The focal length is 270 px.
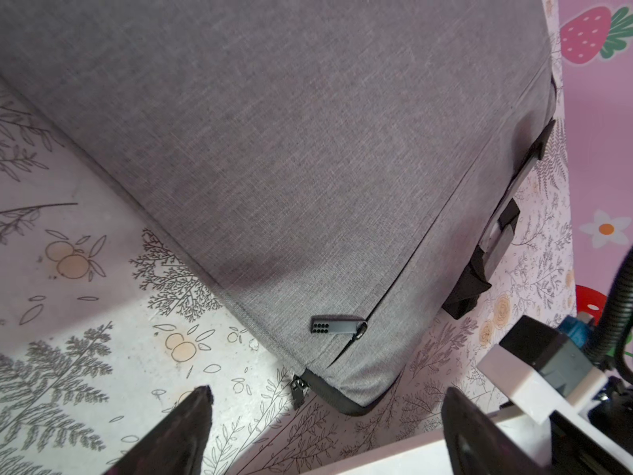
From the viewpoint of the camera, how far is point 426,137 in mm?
169

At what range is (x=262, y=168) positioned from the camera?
117 millimetres

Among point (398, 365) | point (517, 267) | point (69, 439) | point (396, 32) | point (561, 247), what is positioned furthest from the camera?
point (561, 247)

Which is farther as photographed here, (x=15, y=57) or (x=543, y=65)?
(x=543, y=65)

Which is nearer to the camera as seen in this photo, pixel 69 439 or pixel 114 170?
pixel 114 170

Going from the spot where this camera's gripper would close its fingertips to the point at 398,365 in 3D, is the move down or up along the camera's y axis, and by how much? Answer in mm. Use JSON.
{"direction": "down", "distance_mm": 29}

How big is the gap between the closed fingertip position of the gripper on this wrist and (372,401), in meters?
0.093

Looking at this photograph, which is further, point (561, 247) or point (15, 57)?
point (561, 247)

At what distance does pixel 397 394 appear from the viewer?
0.701 ft

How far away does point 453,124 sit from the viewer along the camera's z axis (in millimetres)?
184

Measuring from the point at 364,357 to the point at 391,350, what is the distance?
0.025 meters

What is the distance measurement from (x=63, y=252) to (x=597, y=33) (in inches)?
25.54

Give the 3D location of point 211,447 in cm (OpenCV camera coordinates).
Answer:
(-5.7, 10.8, 14.5)

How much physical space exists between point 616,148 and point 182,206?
23.65 inches

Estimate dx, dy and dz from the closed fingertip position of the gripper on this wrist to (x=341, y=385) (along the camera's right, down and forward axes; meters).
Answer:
(0.009, 0.027, 0.056)

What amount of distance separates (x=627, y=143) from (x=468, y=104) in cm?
40.5

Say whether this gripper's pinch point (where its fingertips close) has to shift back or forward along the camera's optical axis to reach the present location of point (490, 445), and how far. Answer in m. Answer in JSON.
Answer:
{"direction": "back", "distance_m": 0.031}

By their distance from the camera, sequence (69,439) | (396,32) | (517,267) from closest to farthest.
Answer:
1. (69,439)
2. (396,32)
3. (517,267)

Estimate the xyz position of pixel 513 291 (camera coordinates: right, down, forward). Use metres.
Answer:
(0.247, 0.063, 0.316)

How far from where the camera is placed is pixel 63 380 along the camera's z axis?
0.380 ft

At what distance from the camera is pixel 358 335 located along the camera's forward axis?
0.146 m

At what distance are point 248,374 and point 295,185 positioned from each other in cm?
10.5

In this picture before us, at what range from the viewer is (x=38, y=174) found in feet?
0.366

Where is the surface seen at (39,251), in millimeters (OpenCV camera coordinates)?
(-111, 5, 112)

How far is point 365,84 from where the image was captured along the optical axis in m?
0.142

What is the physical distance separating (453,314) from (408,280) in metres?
0.093

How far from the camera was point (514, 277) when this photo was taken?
31.7 centimetres
